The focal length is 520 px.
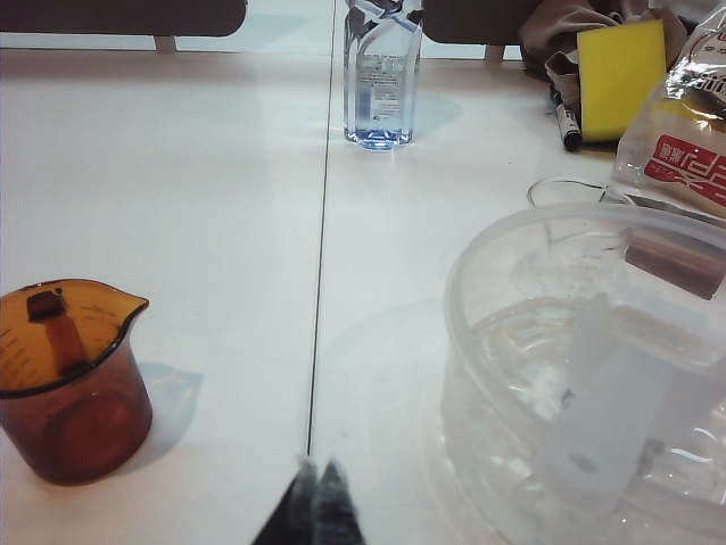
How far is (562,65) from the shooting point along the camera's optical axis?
515 mm

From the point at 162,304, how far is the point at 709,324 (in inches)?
11.14

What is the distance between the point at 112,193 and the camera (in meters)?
0.38

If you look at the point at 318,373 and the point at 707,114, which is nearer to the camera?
the point at 318,373

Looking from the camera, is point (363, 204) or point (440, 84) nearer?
point (363, 204)

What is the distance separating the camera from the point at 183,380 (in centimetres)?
24.9

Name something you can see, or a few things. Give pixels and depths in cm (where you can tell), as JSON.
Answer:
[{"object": "large clear plastic bowl", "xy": [591, 377]}, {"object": "yellow sponge", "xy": [619, 63], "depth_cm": 44.5}, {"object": "snack bag", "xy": [682, 137], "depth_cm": 33.5}]

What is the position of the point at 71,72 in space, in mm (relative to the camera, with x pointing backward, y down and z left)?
(-567, -217, 316)

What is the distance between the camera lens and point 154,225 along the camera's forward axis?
1.142 ft

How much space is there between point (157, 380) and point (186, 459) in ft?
0.15

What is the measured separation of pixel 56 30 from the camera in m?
0.60

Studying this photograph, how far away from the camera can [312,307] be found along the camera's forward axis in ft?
0.95

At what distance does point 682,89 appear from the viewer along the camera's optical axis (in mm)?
342

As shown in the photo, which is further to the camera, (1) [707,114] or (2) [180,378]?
(1) [707,114]

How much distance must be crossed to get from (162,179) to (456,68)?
0.39 metres

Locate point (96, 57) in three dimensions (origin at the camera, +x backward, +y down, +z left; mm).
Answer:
(-606, -250, 309)

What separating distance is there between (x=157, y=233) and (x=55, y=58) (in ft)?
1.33

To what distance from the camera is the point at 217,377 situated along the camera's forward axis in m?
0.25
